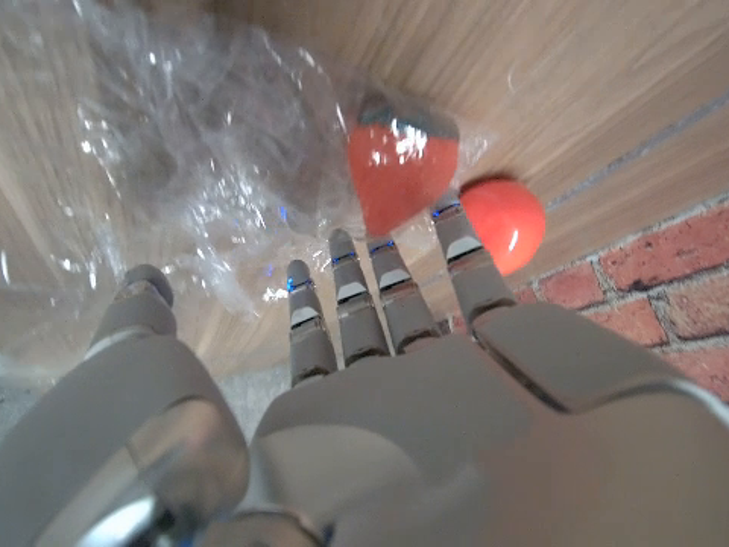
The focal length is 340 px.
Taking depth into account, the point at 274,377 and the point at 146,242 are 0.713 meters apart.
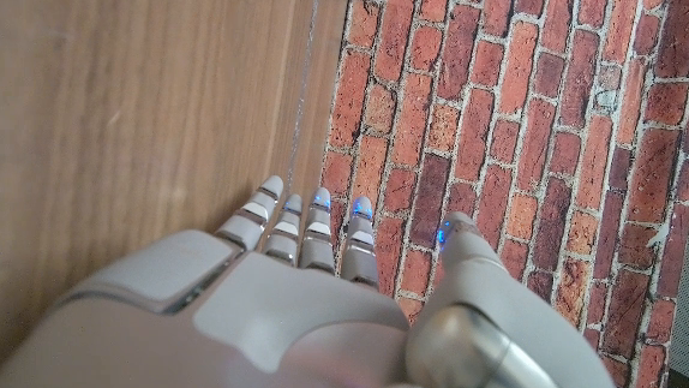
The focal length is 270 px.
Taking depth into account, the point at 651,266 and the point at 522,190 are 0.316 meters apart.
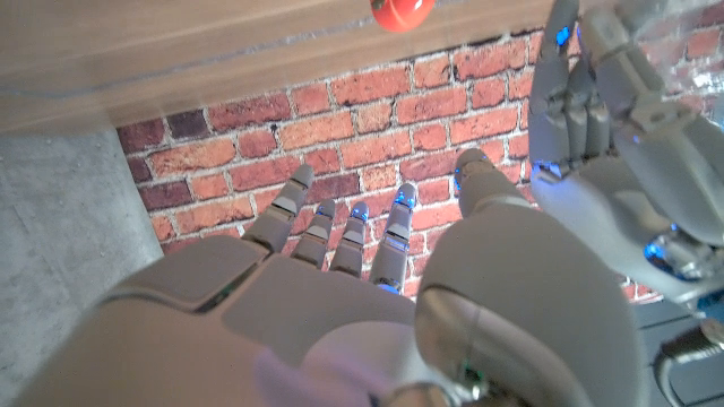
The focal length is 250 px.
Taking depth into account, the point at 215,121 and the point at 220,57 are 0.303 meters apart.
